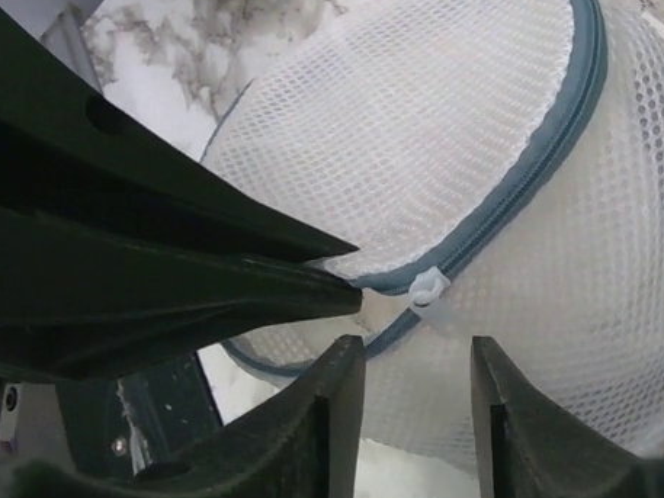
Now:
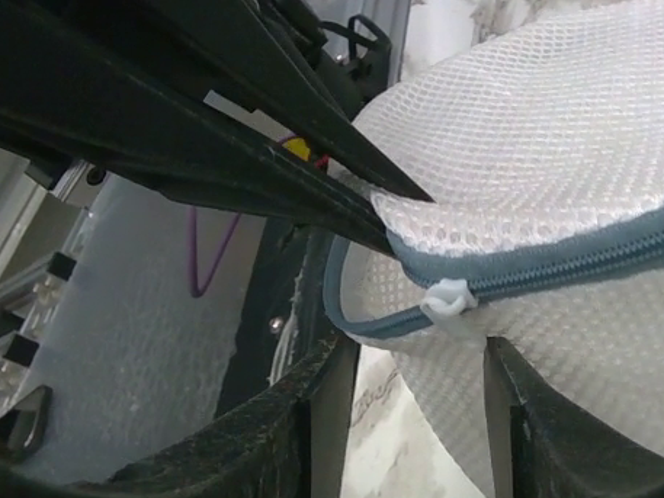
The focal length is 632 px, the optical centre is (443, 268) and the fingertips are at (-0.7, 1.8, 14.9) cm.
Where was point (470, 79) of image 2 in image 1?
[254, 150]
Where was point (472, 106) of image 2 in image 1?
[284, 170]
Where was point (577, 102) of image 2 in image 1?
[366, 122]
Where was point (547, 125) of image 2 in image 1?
[362, 151]
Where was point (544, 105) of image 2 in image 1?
[341, 138]
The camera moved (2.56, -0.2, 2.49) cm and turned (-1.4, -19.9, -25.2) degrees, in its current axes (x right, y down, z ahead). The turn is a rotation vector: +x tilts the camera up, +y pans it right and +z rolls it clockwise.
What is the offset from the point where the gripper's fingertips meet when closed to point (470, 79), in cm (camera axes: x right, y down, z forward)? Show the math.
In image 1: (254, 150)
Lens distortion: small
With the camera's turn undone = (254, 150) rotated by (1.4, 19.9, 25.2) degrees = (541, 117)
Parallax in x = 541 - 470 = 71 px
Pixels from centre = 541 - 443 = 98 px
Depth = (focal length * move right - pixels from centre * move ahead) / parallax = (632 * 2.56 - 98 * 2.49) / 71 = (1617.92 - 244.02) / 71 = 1373.9 / 71 = 19.4 cm
Right of the camera = (x - centre x) * depth / focal length = (470 - 443) * 19.4 / 632 = 0.8 cm
Down from the camera = (y - centre y) * depth / focal length = (79 - 268) * 19.4 / 632 = -5.8 cm
From the fingertips = (right, down, depth) - fingertips = (0.8, -5.8, 19.4) - (-0.7, 1.8, 14.9) = (1.5, -7.6, 4.5) cm
Between the fingers? no
